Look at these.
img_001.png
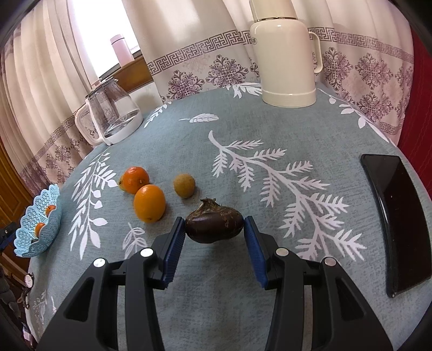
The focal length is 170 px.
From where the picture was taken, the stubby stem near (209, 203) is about 11.7 centimetres away.
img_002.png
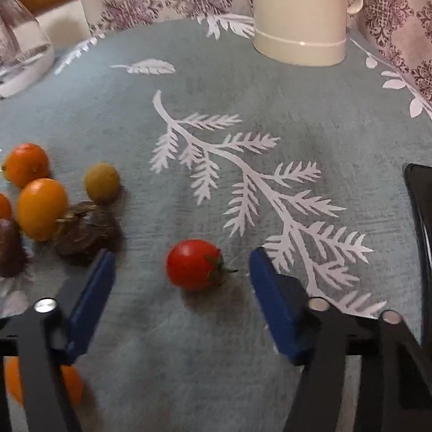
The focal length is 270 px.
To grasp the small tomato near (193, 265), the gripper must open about 2.8 centimetres.
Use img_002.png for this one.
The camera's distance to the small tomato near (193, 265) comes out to 11.7 centimetres.
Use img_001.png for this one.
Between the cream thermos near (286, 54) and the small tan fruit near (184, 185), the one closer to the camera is the small tan fruit.
